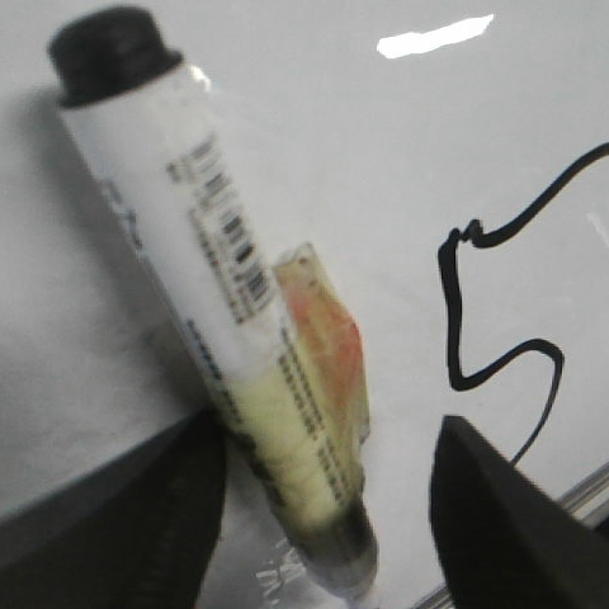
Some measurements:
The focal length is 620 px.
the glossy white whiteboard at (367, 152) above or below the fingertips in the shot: above
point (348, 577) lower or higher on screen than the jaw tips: lower
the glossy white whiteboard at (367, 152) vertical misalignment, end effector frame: 0.053 metres up
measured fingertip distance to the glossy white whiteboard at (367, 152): 0.056 metres
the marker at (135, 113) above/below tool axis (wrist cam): 0.064 metres up
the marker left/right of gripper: left
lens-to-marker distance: 0.073 metres
